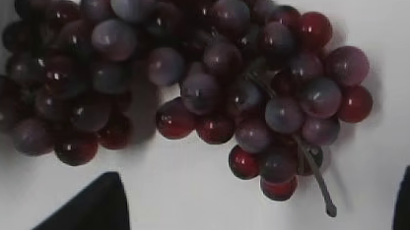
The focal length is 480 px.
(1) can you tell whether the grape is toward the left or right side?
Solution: Right.
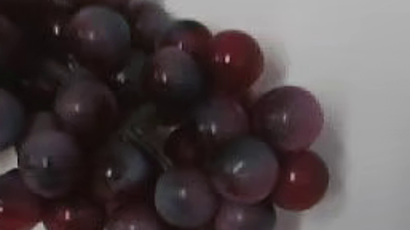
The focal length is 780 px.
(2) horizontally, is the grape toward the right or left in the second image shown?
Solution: Right.
